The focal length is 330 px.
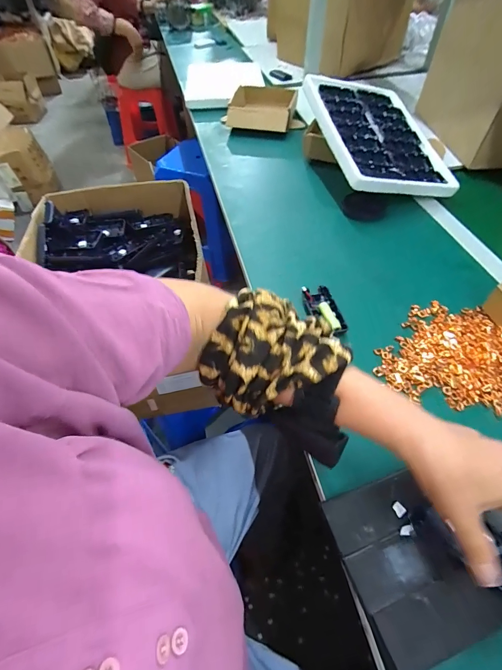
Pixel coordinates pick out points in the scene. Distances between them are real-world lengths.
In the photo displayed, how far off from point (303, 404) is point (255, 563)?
0.836 meters

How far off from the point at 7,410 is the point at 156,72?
2326mm

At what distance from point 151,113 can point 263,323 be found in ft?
7.922

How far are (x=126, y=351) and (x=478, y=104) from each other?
3.320 ft

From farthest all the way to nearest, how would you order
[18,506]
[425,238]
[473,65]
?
[473,65] → [425,238] → [18,506]

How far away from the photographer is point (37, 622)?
143 millimetres

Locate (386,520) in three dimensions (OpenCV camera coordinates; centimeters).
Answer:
(13.0, 17.8, 31.6)

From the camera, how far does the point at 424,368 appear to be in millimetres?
439

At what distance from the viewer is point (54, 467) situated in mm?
172

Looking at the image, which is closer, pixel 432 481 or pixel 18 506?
pixel 18 506

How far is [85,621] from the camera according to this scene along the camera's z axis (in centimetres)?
15.9

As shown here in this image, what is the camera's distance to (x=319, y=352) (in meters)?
0.267

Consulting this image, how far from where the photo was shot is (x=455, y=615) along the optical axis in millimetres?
279

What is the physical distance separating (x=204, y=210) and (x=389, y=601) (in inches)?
49.67

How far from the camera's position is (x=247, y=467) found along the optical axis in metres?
0.610

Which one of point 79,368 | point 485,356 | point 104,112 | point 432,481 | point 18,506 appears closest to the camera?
point 18,506

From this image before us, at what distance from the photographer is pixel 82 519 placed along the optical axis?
17.2 centimetres

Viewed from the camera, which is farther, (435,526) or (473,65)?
(473,65)

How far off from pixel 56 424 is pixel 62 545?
6.4 centimetres

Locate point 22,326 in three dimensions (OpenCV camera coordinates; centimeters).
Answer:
(-12.3, -0.4, 17.7)

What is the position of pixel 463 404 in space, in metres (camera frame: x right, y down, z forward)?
(0.266, 0.087, 0.412)

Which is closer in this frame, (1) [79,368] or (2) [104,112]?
(1) [79,368]

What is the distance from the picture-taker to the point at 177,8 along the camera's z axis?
1.583m
